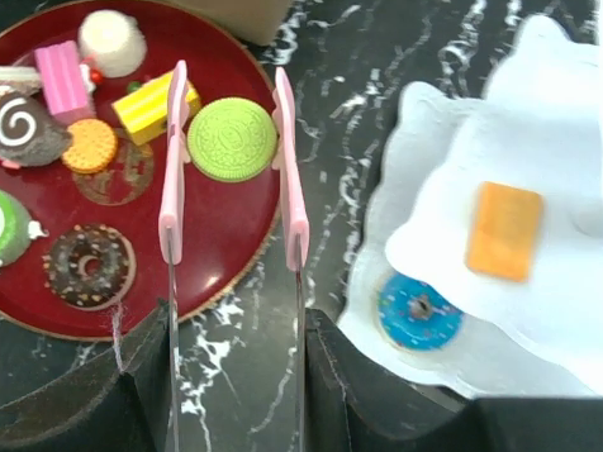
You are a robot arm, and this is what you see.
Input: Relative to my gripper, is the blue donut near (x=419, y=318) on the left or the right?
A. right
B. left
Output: A
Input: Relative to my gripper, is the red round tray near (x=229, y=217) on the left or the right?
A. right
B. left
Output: B
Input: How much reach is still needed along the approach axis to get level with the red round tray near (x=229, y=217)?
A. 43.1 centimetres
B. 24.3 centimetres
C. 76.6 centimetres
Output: B
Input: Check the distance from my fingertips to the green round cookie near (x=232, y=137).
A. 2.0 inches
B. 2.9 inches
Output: A
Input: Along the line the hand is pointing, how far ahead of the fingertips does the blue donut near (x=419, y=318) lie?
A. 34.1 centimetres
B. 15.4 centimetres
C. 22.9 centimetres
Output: B
